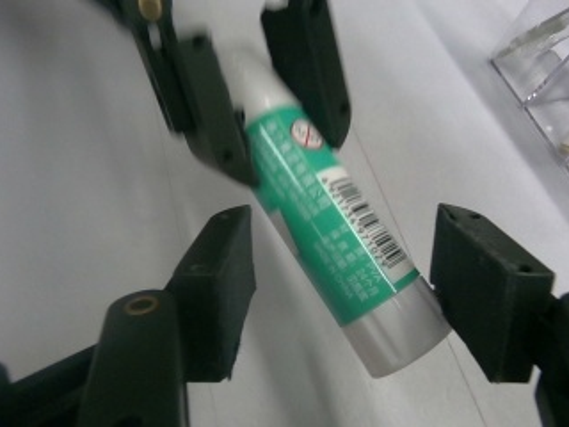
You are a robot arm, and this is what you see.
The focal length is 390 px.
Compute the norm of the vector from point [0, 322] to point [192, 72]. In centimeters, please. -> 11.3 centimeters.
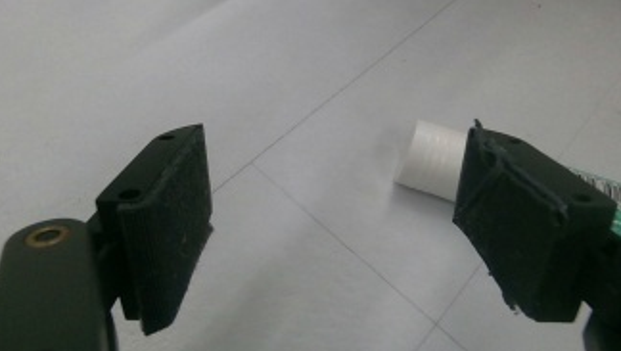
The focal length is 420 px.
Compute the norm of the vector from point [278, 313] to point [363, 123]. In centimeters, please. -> 8.8 centimeters.
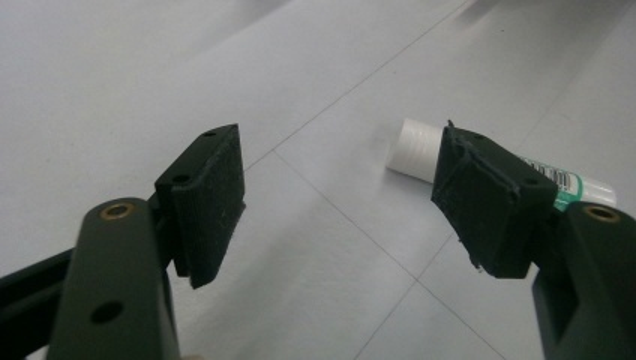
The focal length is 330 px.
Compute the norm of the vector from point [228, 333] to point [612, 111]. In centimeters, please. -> 24.8 centimeters.
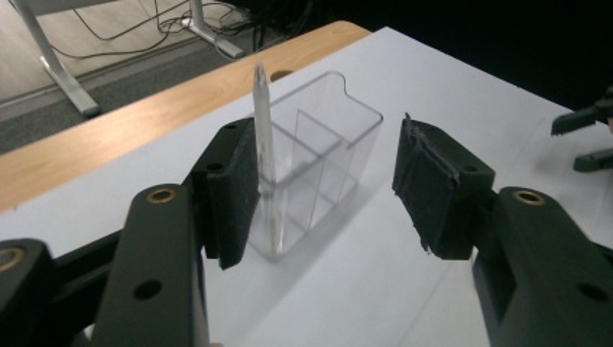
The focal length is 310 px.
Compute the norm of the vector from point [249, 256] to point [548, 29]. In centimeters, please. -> 125.4 centimeters.
